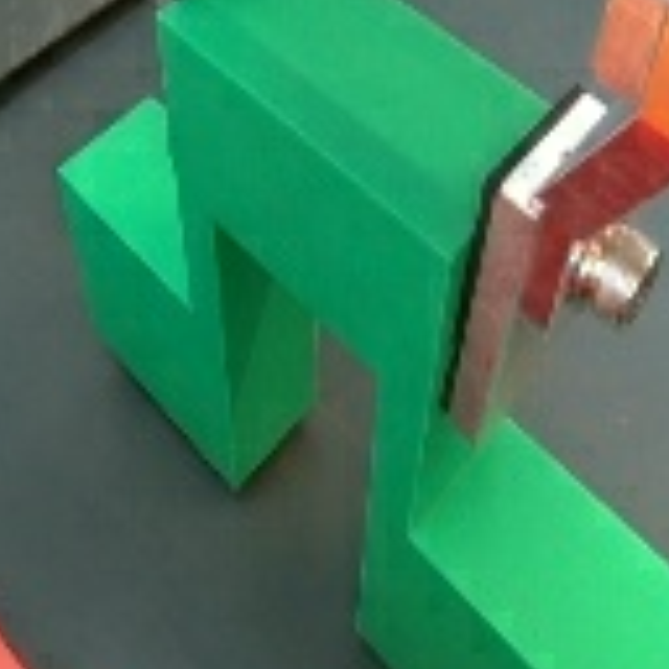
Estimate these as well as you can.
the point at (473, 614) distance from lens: 16.0cm
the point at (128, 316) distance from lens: 22.5cm
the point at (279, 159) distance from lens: 14.2cm
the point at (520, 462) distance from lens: 17.6cm
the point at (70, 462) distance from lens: 21.7cm
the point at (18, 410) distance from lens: 22.6cm
